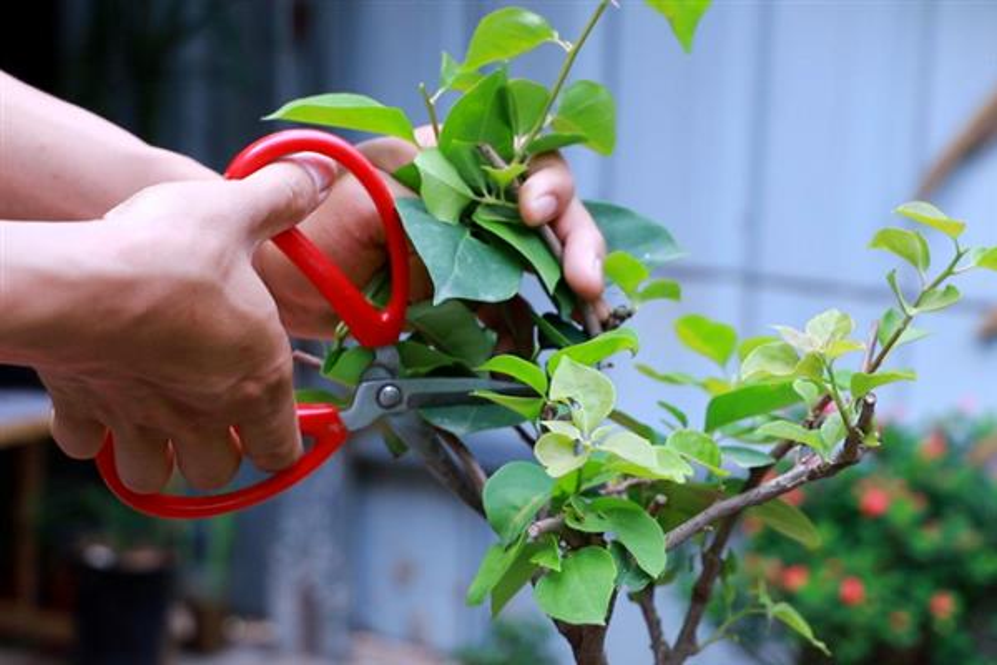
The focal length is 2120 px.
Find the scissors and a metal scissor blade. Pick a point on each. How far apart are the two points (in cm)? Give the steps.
Scissors: at (359, 323), depth ≈ 67.8 cm
Metal scissor blade: at (419, 396), depth ≈ 67.5 cm
Offset across the image ≈ 3.0 cm
Depth offset = 67.8 - 67.5 = 0.3 cm
Total distance = √(offset across the image² + depth offset²) = √(3.0² + 0.3²) = 3.0 cm
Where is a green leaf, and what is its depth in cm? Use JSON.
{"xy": [348, 113], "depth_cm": 64.6}
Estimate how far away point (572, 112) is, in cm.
66.7
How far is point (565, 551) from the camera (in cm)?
60.1
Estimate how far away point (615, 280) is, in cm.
66.5
